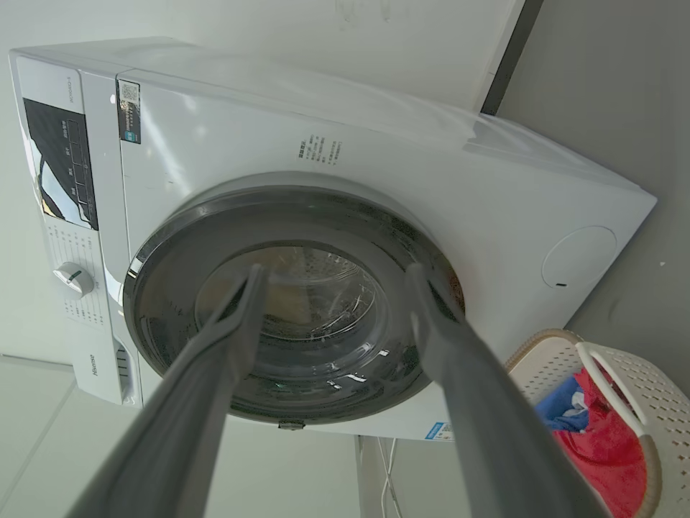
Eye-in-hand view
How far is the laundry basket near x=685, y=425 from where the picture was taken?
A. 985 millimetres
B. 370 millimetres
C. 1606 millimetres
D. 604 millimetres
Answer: B.
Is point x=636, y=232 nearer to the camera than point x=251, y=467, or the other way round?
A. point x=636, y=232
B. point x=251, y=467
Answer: A.
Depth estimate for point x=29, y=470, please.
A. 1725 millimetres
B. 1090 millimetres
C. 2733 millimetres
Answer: B.
